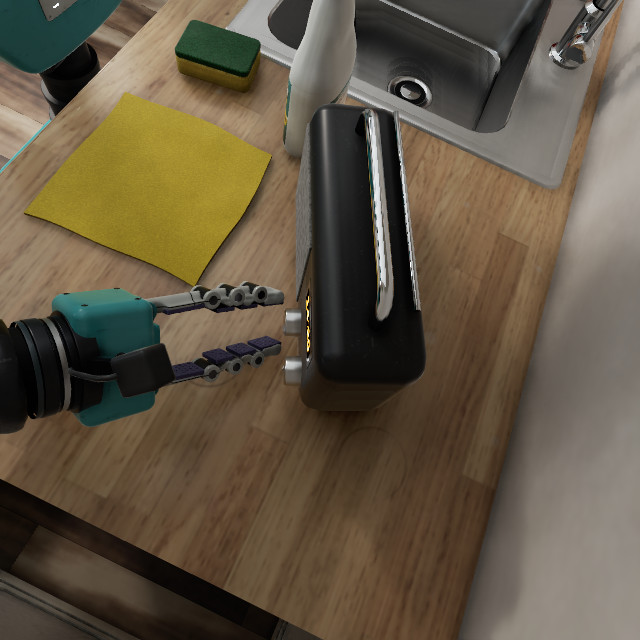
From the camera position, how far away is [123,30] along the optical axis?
1807mm

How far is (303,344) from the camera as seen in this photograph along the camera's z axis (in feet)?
1.307

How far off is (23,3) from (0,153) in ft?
3.447

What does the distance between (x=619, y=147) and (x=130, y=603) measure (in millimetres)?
1364

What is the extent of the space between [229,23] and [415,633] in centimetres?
75.4

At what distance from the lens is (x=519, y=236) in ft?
1.878

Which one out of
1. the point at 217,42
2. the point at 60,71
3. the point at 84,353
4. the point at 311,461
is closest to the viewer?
the point at 84,353

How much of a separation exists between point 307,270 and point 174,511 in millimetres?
244

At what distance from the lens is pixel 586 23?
64.3 cm

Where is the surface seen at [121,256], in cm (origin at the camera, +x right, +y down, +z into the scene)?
(-21.2, -6.8, 48.3)

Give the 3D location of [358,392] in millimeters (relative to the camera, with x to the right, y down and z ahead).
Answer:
(30, 56, 352)

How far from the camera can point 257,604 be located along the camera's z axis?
386 millimetres

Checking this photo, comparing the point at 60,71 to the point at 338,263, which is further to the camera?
the point at 60,71

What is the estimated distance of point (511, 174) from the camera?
0.609 m

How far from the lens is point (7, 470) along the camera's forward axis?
0.394m

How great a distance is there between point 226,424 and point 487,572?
271mm

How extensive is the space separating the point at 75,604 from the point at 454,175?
1.285m

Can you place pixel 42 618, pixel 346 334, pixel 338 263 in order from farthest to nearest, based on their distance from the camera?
pixel 42 618 → pixel 338 263 → pixel 346 334

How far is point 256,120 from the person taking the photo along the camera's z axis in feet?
1.893

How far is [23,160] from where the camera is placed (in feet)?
1.662

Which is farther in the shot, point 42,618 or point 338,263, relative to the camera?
point 42,618

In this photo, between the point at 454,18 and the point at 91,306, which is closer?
the point at 91,306

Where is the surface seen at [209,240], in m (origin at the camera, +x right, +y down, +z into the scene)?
(-0.122, -0.088, 0.499)
